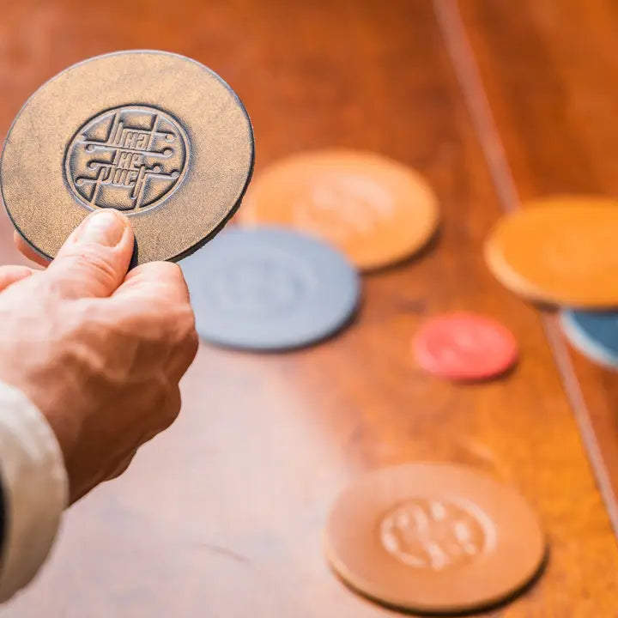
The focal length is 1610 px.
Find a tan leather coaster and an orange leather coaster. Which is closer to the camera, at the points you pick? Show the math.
Tan leather coaster: at (433, 538), depth ~ 63.3 cm
Orange leather coaster: at (347, 204), depth ~ 83.6 cm
Compare the depths: 63.3 < 83.6
Closer to the camera: tan leather coaster
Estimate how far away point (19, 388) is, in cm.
49.3
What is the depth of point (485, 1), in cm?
106.3
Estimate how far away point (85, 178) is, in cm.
55.2
